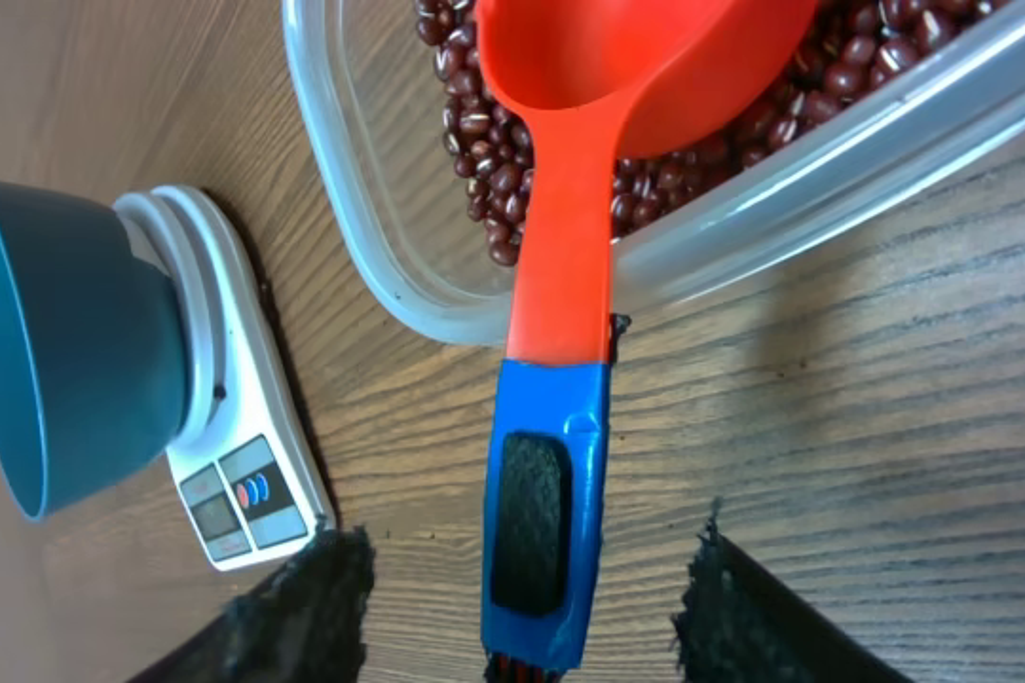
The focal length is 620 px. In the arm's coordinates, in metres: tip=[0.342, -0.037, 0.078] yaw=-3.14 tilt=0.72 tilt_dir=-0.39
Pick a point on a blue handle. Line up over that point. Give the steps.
Blue handle: pixel (551, 405)
Spot straight below the gripper: (534, 564)
Error right in the picture ≈ 0.005 m
Error up in the picture ≈ 0.027 m
Picture right, in the arm's axes = (cos(yaw), sin(yaw)) = (cos(-3.14), sin(-3.14)) = (-1.000, -0.002)
Picture up, in the arm's axes = (-sin(yaw), cos(yaw)) = (0.002, -1.000)
Move = error right · picture right + error up · picture up = 0.005 · (-1.000, -0.002) + 0.027 · (0.002, -1.000) = (-0.005, -0.027) m
Target = tip + move = (0.342, -0.037) + (-0.005, -0.027) = (0.337, -0.064) m
Length of the move = √((-0.005)² + (-0.027)²) = 0.027 m
Already lined up (within 0.02 m)? 0.027 ≥ 0.02, so no
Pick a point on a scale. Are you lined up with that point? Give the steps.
Scale: pixel (243, 465)
Spot straight below the gripper: (534, 564)
Error right in the picture ≈ -0.261 m
Error up in the picture ≈ -0.073 m, after correcting for the viewing angle (in raw pixels, the point is above the landing spot)
Picture right, in the arm's axes = (cos(yaw), sin(yaw)) = (cos(-3.14), sin(-3.14)) = (-1.000, -0.002)
Picture up, in the arm's axes = (-sin(yaw), cos(yaw)) = (0.002, -1.000)
Move = error right · picture right + error up · picture up = -0.261 · (-1.000, -0.002) + (-0.073) · (0.002, -1.000) = (0.261, 0.074) m
Target = tip + move = (0.342, -0.037) + (0.261, 0.074) = (0.603, 0.037) m
Length of the move = √(0.261² + 0.074²) = 0.271 m
Lined up (within 0.02 m)? 0.271 ≥ 0.02, so no
